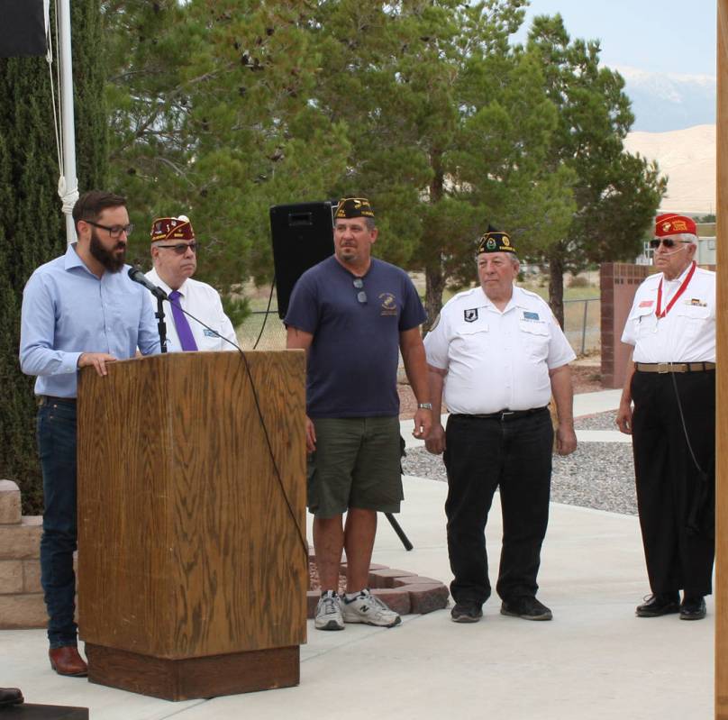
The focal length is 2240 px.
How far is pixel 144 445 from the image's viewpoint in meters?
8.32

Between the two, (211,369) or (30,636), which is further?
(30,636)

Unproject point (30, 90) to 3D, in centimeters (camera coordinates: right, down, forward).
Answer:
(-173, -140, 1161)

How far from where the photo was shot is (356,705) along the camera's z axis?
8289 mm

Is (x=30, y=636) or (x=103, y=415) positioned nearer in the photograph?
(x=103, y=415)

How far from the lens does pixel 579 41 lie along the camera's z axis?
51.3 m

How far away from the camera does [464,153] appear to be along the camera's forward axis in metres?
41.9

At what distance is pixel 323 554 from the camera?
10.8 metres

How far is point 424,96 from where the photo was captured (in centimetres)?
4041

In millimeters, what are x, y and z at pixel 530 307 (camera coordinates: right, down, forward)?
(830, -261, 11181)

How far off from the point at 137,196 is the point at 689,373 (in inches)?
616

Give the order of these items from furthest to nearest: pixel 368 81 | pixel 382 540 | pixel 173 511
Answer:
pixel 368 81, pixel 382 540, pixel 173 511

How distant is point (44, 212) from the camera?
11.6 metres

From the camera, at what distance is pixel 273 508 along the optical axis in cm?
861

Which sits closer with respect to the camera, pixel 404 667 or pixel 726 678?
pixel 726 678

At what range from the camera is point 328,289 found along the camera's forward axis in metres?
10.6

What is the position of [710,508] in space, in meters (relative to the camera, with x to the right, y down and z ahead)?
(1.68, 0.72, 10.86)

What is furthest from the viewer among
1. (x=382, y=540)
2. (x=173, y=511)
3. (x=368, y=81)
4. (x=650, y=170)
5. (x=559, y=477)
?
(x=650, y=170)

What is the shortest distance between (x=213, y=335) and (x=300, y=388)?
9.57 ft

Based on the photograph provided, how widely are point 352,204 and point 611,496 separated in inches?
346

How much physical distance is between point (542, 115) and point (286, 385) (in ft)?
115

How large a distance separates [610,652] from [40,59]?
4.46 m

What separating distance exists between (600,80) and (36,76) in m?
40.5
